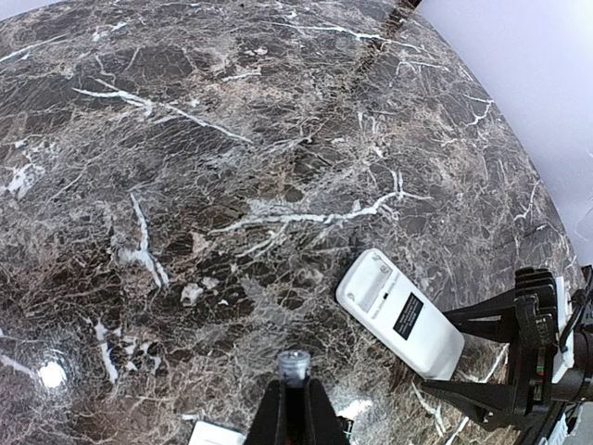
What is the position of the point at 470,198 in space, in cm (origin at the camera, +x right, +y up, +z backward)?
(22.0, 3.0, -34.3)

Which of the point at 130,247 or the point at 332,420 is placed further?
the point at 130,247

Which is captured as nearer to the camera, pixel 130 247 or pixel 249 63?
pixel 130 247

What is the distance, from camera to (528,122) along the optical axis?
0.50 m

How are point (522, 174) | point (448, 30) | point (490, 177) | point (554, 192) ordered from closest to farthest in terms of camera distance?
point (490, 177) → point (522, 174) → point (554, 192) → point (448, 30)

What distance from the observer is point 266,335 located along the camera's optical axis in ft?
0.68

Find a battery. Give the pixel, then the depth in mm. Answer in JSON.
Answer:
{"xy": [294, 364], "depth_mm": 89}

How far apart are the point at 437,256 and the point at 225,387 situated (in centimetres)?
22.8

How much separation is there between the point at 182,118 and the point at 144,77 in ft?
0.20

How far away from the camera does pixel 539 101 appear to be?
18.41 inches

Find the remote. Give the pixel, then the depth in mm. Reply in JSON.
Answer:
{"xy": [399, 311], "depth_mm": 230}

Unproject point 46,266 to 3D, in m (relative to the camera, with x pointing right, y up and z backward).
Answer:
(-0.163, -0.029, -0.170)

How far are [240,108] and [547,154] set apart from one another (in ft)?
2.00

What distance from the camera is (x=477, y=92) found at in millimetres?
478

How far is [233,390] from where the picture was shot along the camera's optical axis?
0.19 m

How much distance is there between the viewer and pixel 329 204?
0.870ft

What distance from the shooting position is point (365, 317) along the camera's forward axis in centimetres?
22.4

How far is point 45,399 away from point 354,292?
0.23 meters

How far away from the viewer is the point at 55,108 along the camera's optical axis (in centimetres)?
20.7
